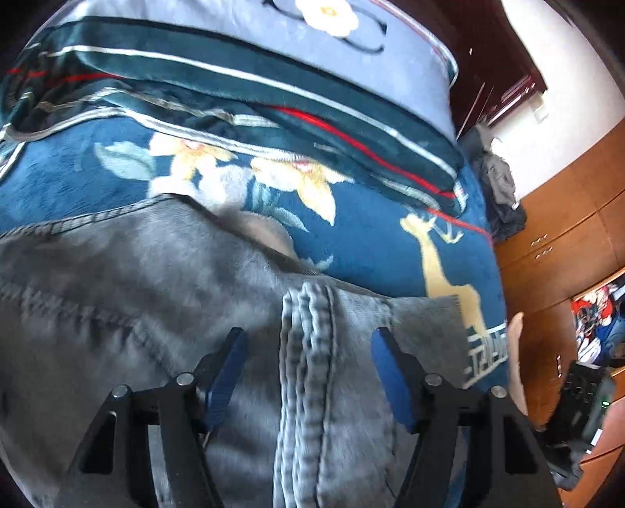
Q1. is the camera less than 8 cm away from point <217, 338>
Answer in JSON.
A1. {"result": false}

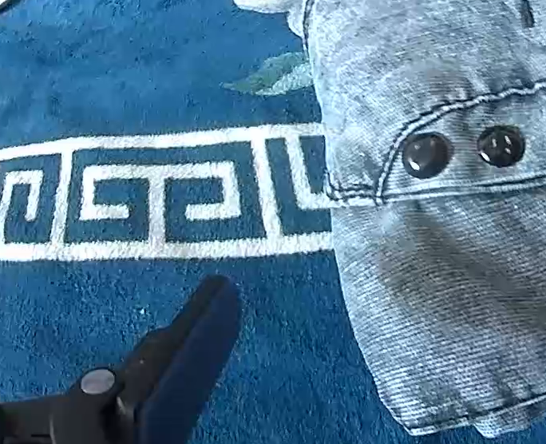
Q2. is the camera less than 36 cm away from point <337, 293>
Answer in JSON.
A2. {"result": true}

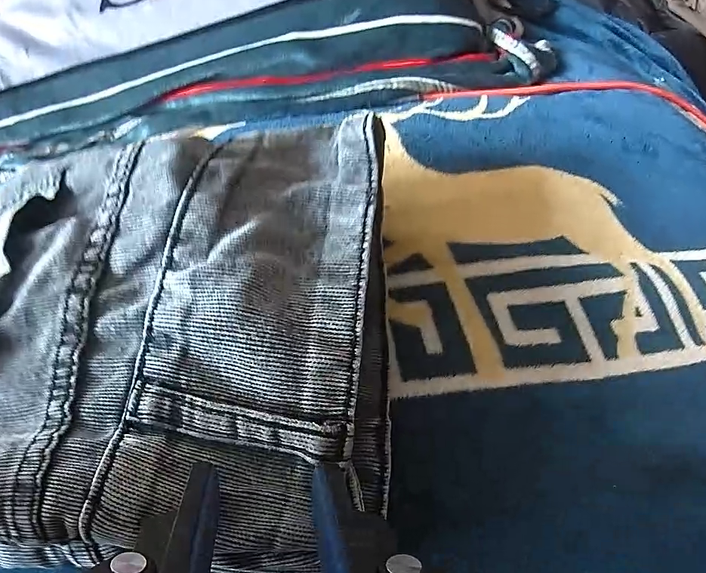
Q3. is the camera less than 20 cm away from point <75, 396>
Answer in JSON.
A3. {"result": true}

